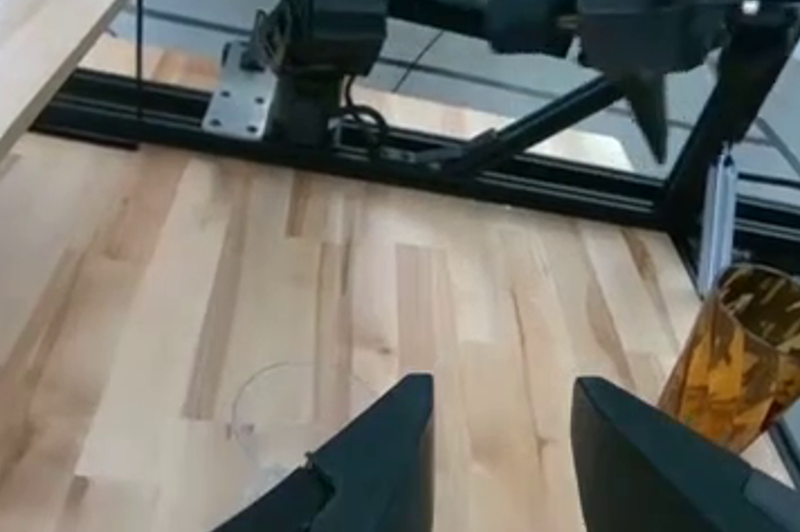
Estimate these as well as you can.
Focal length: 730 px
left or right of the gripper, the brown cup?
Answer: Pretty sure it's right.
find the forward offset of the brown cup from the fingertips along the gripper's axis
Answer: Roughly 307 millimeters.
